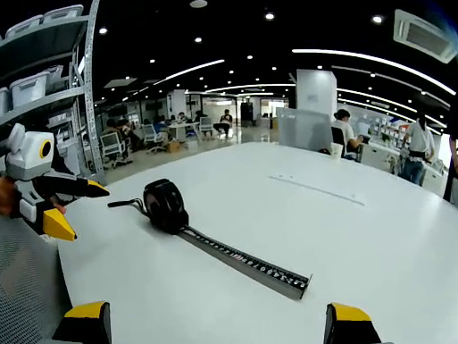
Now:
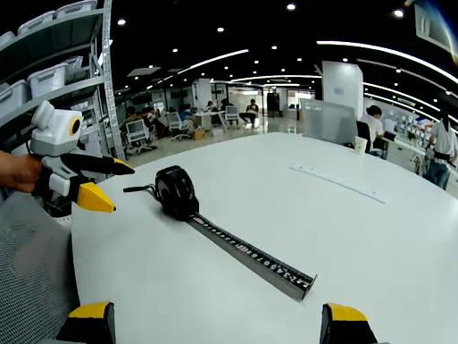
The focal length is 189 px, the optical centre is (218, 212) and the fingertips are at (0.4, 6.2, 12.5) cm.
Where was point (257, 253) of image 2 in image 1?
[252, 260]
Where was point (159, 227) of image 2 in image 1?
[148, 240]
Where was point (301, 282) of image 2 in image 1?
[298, 283]
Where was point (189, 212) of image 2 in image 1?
[179, 225]
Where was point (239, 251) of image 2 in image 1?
[234, 259]
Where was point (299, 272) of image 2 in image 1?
[295, 274]
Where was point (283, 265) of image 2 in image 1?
[279, 269]
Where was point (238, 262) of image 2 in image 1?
[233, 269]
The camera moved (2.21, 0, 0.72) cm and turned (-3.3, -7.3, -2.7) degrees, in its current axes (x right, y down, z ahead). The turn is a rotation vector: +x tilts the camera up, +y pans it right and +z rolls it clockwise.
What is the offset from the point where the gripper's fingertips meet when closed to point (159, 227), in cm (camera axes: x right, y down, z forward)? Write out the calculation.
Same point in image 1: (148, 240)
Lens distortion: small
Corrected for the turn = (148, 240) rotated by (3.3, 7.3, 2.7) degrees = (174, 225)
Shift in x = 174 - 159 = 15 px
Pixels from centre = 174 - 218 = -44 px
Depth = (focal length · move right - pixels from centre · move ahead) / shift = (189 · 2.21 - (-44) · 0.72) / 15 = (417.69 - (-31.68)) / 15 = 449.37 / 15 = 30.0 cm
Right of the camera ≈ -9.8 cm
Down from the camera ≈ 2.4 cm
Offset = (right, down, depth) - fingertips = (-9.8, 2.4, 30.0) - (0.4, 6.2, 12.5) = (-10.2, -3.8, 17.5) cm
If I closed now, would that point be between the fingertips? no
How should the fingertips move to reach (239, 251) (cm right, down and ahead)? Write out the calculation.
Same point in image 1: (234, 259)
Lens distortion: small
Corrected for the turn = (234, 259) rotated by (3.3, 7.3, 2.7) degrees = (256, 250)
Shift in x = 256 - 239 = 17 px
Pixels from centre = 256 - 218 = 38 px
Depth = (focal length · move right - pixels from centre · move ahead) / shift = (189 · 2.21 - 38 · 0.72) / 17 = (417.69 - 27.36) / 17 = 390.33 / 17 = 23.0 cm
Right of the camera = (x - centre x) · depth / focal length = (239 - 218) · 23.0 / 189 = 2.6 cm
Down from the camera = (y - centre y) · depth / focal length = (251 - 212) · 23.0 / 189 = 4.7 cm
Offset = (right, down, depth) - fingertips = (2.6, 4.7, 23.0) - (0.4, 6.2, 12.5) = (2.2, -1.5, 10.5) cm
If I closed now, would that point be between the fingertips? no
